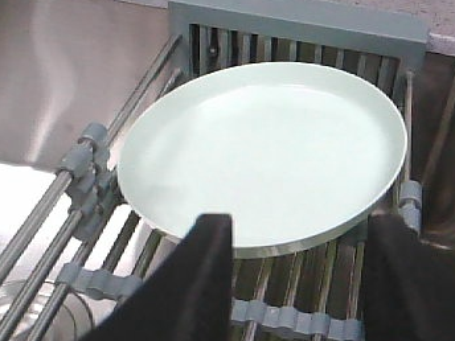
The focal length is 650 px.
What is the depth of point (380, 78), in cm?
49.2
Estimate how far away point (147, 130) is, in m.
0.43
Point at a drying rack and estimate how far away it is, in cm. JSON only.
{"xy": [298, 33], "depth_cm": 48.4}
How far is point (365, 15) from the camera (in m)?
0.49
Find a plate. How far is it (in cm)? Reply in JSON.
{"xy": [265, 147], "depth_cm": 44.1}
